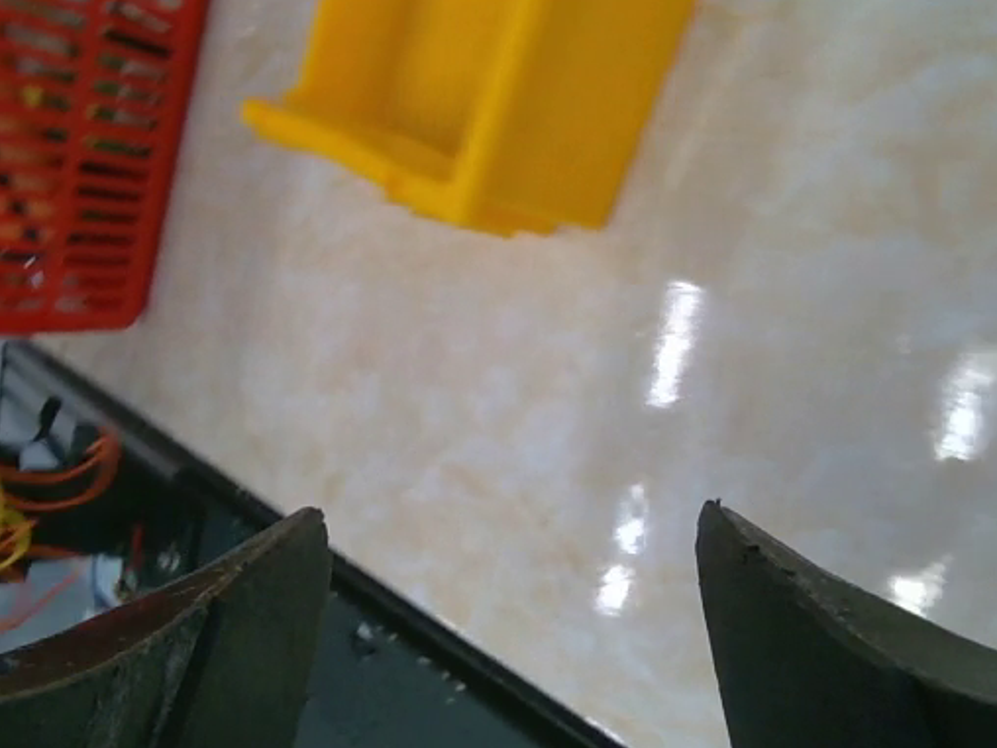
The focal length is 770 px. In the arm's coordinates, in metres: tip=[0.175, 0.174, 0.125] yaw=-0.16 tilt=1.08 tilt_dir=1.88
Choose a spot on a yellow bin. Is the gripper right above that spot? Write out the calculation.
Yellow bin: pixel (505, 120)
Where the gripper would land: (769, 490)
Gap right in the picture ~ -0.044 m
Gap up in the picture ~ 0.105 m
Picture right, in the arm's axes = (cos(yaw), sin(yaw)) = (cos(-0.16), sin(-0.16)) = (0.987, -0.159)
Picture up, in the arm's axes = (-sin(yaw), cos(yaw)) = (0.159, 0.987)
Move = gap right * picture right + gap up * picture up = -0.044 * (0.987, -0.159) + 0.105 * (0.159, 0.987) = (-0.027, 0.111) m
Goal = tip + move = (0.175, 0.174) + (-0.027, 0.111) = (0.148, 0.285) m
Length of the move = sqrt((-0.027)**2 + 0.111**2) = 0.114 m
Lined up (within 0.02 m)? 0.114 >= 0.02, so no
